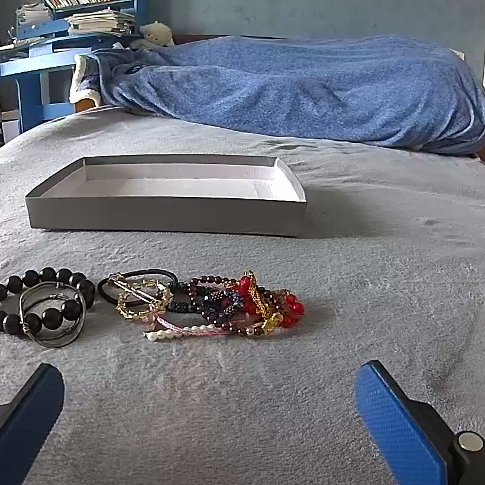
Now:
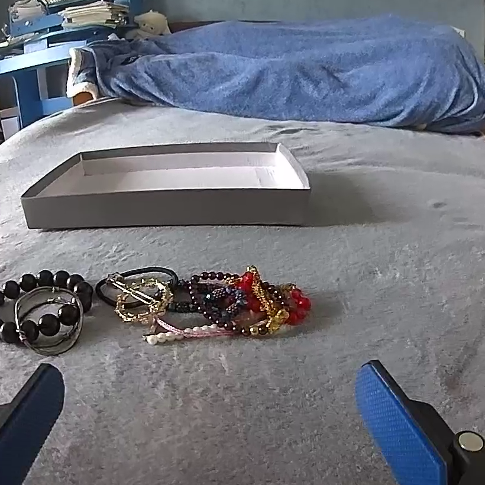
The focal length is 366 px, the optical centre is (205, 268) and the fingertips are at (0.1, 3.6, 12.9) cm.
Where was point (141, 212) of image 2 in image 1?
[142, 216]
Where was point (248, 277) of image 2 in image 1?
[245, 282]
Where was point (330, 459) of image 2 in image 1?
[321, 451]
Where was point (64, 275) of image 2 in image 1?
[66, 273]
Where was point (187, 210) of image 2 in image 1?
[186, 217]
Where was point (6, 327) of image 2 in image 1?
[10, 319]
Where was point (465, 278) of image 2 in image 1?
[453, 291]
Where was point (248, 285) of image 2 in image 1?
[244, 289]
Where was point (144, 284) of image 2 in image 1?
[145, 284]
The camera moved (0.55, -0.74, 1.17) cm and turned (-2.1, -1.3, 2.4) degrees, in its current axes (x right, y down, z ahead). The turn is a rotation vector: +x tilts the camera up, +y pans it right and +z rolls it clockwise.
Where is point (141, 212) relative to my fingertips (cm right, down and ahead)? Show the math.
Same point in image 1: (142, 216)
Lens distortion: small
Corrected for the turn = (142, 216) rotated by (2.1, 1.3, -2.4) degrees = (148, 205)
Parallax in x = 148 - 141 = 7 px, too small to triangulate
Depth by eye ≈ 34.1 cm
Right of the camera ≈ -6.1 cm
Down from the camera ≈ -5.3 cm
Offset = (right, down, depth) - fingertips = (-6.1, -5.3, 34.1) - (0.1, 3.6, 12.9) = (-6.2, -8.9, 21.2) cm
Is that point where the fingertips would close? no
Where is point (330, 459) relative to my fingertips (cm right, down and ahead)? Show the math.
Same point in image 1: (321, 451)
Lens distortion: too large to triangulate
Depth by eye ≈ 14.1 cm
Right of the camera ≈ 5.6 cm
Down from the camera ≈ 8.6 cm
Offset = (right, down, depth) - fingertips = (5.6, 8.6, 14.1) - (0.1, 3.6, 12.9) = (5.5, 5.0, 1.2) cm
Is that point where the fingertips would close? no
